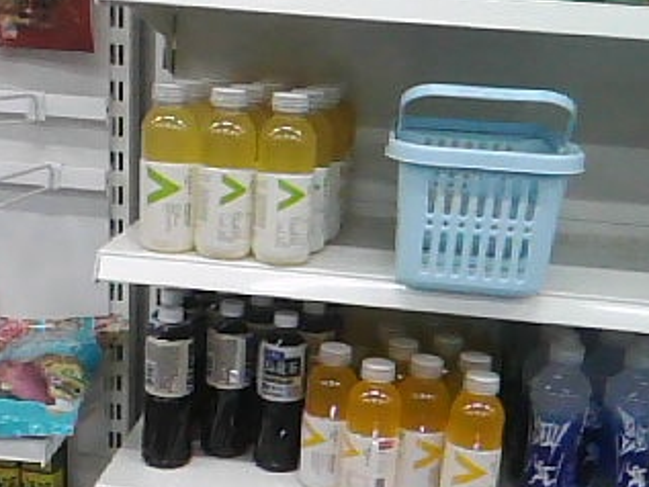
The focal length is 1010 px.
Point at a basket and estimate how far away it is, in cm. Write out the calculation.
Location: (484, 189)
Edges: (398, 187), (564, 195)
Size in the image = √((564 − 398)² + (195 − 187)²) = 166 px
Physical size ≈ 16.4 cm
Depth = focal length × physical size ÷ size in the image = 1010 × 16.4 ÷ 166 = 99.8 cm
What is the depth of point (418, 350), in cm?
128.2
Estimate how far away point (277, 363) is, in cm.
125.2
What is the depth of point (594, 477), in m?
1.228
